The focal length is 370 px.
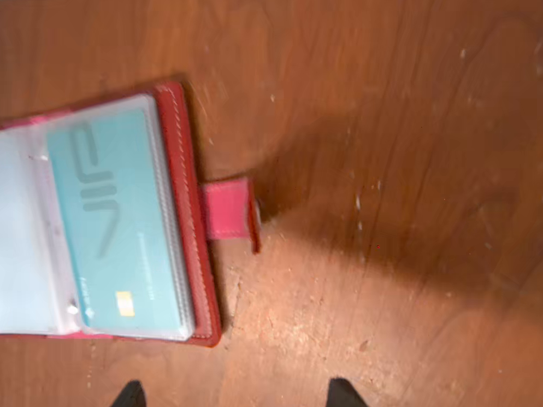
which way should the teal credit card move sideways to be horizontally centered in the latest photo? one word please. right
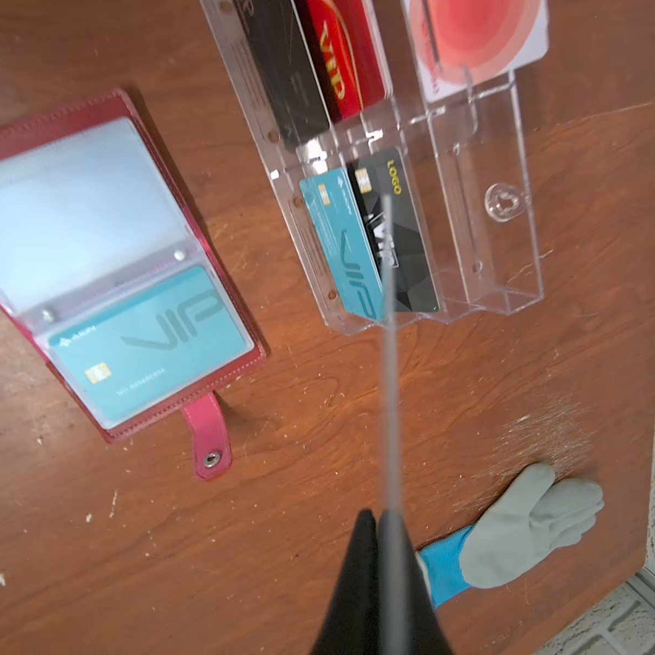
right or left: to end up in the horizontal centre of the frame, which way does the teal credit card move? right
